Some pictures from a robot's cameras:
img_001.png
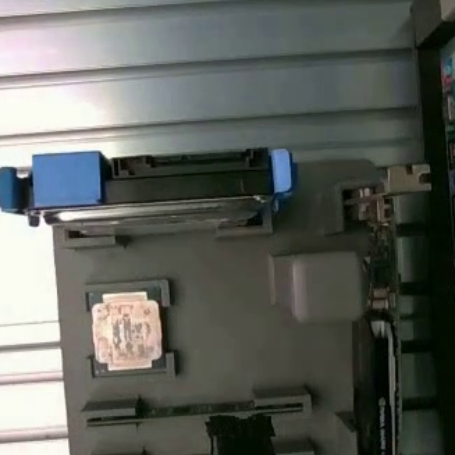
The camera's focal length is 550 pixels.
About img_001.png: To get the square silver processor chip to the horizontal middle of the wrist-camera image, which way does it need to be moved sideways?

Right

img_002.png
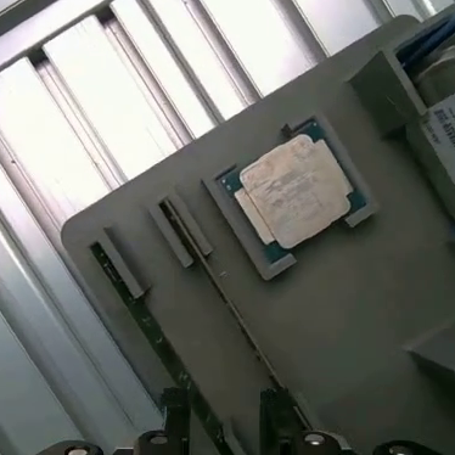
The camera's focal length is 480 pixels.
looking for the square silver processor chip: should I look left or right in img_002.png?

Right

